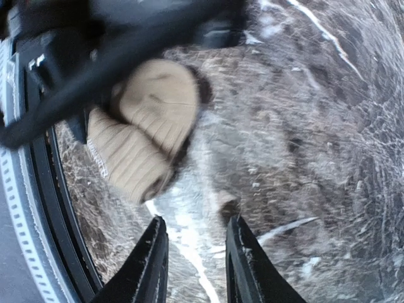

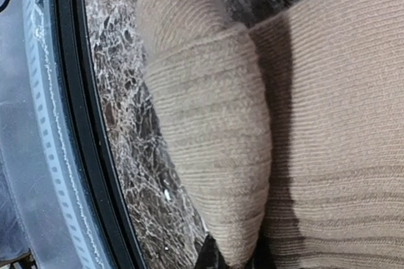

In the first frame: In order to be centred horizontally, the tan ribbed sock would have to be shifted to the right.
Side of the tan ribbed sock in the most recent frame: right.
